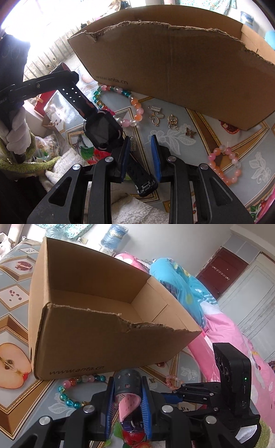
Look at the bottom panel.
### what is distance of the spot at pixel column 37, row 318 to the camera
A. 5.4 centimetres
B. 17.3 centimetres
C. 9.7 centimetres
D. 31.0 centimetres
C

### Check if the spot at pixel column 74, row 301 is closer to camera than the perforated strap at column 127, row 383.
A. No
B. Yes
A

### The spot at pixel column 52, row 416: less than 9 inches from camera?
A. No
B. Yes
B

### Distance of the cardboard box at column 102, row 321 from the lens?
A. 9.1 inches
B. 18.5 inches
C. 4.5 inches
C

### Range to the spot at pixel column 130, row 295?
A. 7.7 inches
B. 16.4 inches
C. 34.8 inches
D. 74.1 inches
B

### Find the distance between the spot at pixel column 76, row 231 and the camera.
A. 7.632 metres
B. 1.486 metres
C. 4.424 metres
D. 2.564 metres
B

